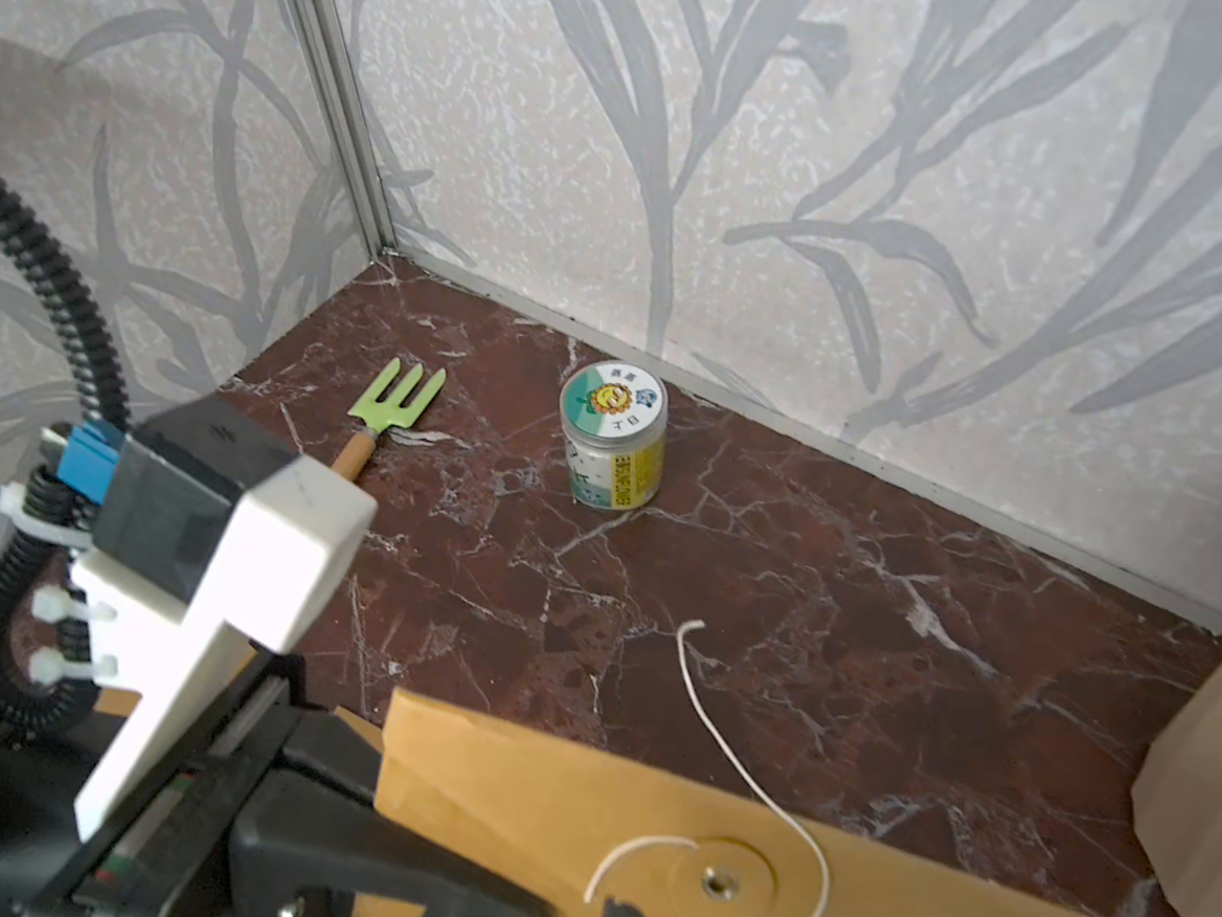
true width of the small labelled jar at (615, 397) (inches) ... 3.0
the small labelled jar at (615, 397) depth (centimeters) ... 55.4
